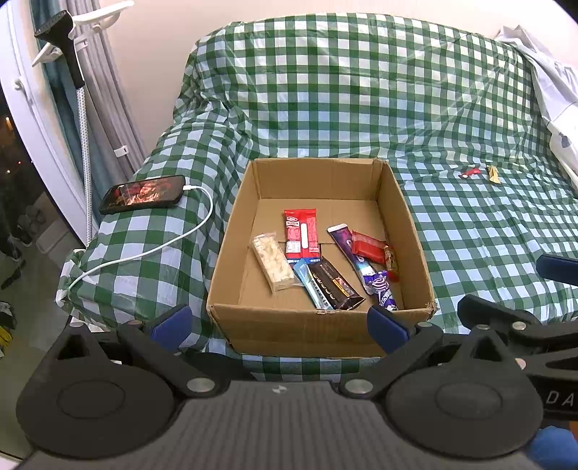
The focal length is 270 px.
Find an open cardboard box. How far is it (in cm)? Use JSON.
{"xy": [318, 327], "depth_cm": 30.6}
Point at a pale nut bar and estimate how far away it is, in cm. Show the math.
Location: (273, 262)
Endpoints: (262, 269), (285, 257)
Size in pixels = √((285 − 262)² + (269 − 257)²) = 26 px
True size ≈ 4.4 cm
Depth = focal length × true size ÷ size in pixels = 270 × 4.4 ÷ 26 = 45.7 cm
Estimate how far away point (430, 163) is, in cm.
67.4
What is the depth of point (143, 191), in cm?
41.4
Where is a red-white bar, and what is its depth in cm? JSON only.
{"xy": [301, 234], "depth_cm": 48.8}
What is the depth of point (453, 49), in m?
0.54
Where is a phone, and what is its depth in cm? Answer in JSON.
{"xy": [143, 193], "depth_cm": 40.7}
